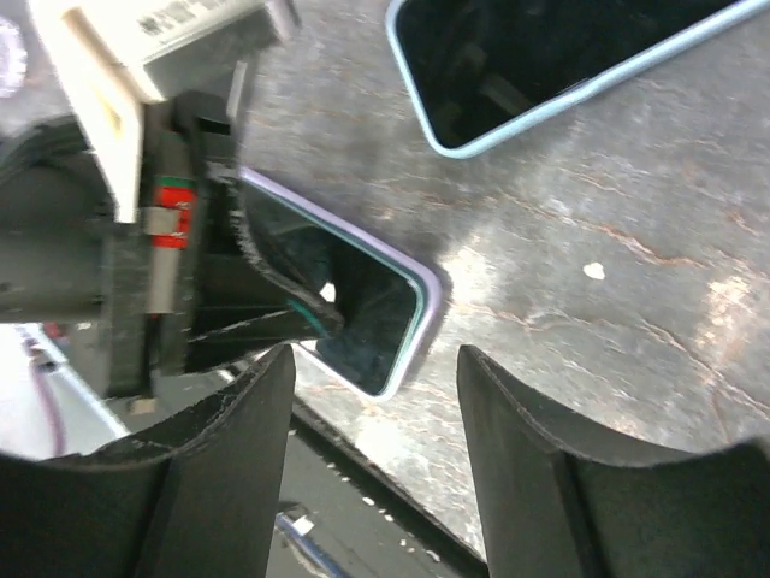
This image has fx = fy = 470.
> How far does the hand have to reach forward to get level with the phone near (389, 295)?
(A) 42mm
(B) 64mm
B
